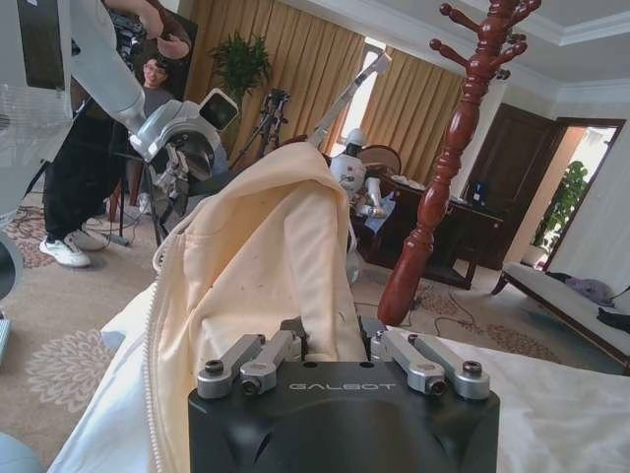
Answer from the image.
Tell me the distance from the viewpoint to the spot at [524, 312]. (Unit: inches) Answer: around 149 in
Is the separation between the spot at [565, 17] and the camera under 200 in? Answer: yes
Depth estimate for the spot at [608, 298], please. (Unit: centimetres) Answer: around 350 cm
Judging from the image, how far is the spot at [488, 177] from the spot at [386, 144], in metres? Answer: around 1.40 m
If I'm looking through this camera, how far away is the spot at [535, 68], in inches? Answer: around 177 in
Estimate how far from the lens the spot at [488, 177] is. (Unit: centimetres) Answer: around 490 cm
